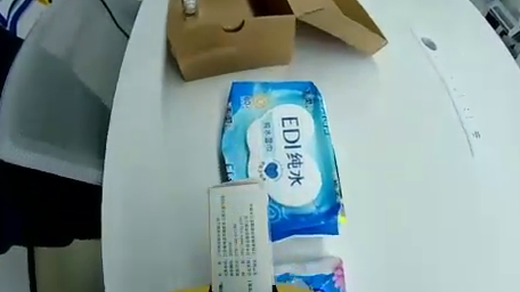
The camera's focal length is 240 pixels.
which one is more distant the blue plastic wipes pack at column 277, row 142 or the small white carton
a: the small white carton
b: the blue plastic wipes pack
b

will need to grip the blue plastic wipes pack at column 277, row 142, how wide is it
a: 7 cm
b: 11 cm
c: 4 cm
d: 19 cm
b

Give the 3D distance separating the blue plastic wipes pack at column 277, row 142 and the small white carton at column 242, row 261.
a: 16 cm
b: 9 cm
a

